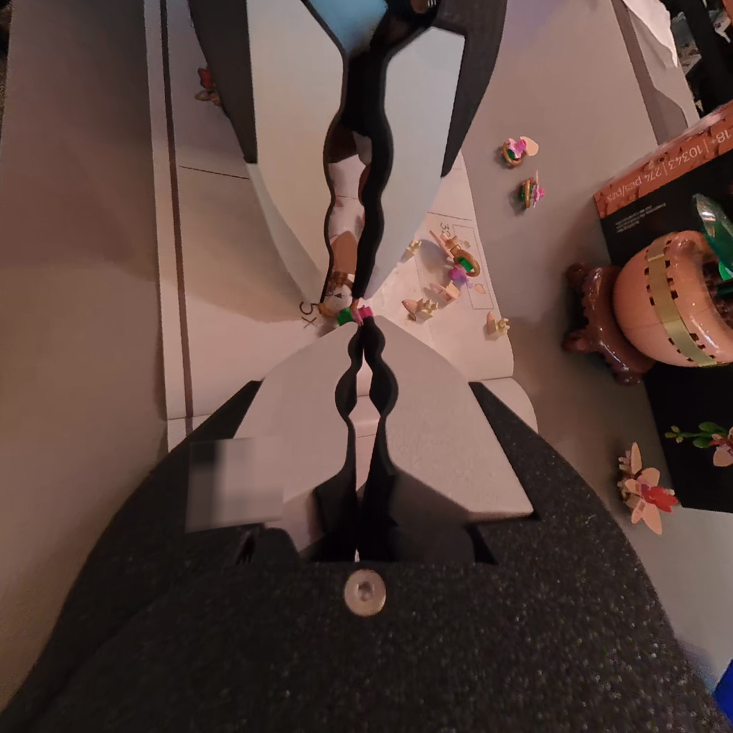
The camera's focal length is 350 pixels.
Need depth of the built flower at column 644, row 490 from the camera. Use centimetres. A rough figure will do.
The camera is 22 cm from the built flower at column 644, row 490.
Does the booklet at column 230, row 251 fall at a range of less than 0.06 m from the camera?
No
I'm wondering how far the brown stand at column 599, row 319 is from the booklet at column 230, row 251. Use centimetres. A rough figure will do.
I get 22 cm.
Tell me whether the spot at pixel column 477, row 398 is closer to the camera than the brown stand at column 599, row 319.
Yes
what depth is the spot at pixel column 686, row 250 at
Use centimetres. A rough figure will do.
19 cm, roughly.
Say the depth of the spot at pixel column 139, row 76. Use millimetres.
Around 138 mm.
